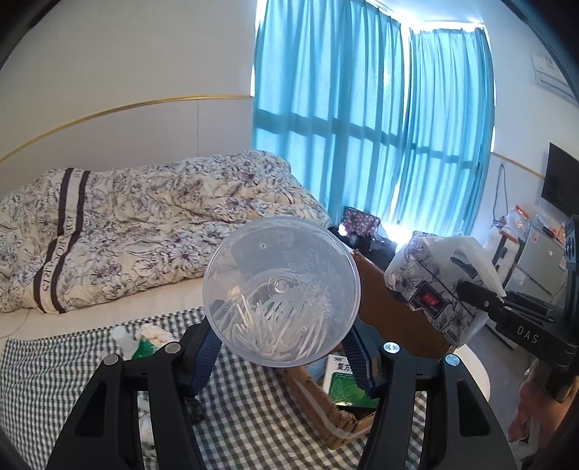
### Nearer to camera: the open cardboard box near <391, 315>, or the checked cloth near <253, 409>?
checked cloth

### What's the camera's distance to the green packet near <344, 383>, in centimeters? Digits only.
25.8

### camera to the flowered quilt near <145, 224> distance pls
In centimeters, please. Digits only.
68.9

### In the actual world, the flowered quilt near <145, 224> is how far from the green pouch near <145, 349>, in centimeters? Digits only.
49.5

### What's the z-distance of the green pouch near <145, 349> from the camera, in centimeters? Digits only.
34.6

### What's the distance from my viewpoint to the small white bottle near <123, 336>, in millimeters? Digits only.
307

